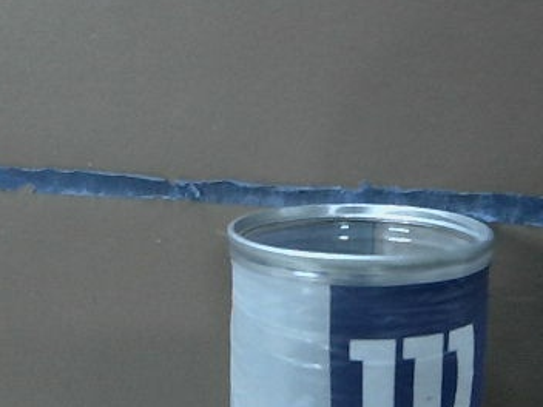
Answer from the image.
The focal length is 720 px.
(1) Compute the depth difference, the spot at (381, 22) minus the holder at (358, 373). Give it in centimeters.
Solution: Roughly 5.8 centimeters
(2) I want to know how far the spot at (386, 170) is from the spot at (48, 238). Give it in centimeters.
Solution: Roughly 13.1 centimeters
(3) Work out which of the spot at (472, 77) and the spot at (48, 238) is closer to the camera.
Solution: The spot at (472, 77)
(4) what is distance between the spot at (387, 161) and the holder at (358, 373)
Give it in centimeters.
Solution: Roughly 8.7 centimeters
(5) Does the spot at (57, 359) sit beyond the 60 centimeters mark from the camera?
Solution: No
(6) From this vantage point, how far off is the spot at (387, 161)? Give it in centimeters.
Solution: Roughly 24.1 centimeters
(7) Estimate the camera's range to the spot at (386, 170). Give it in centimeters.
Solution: Roughly 24.2 centimeters
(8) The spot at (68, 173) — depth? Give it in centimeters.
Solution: Roughly 27.1 centimeters
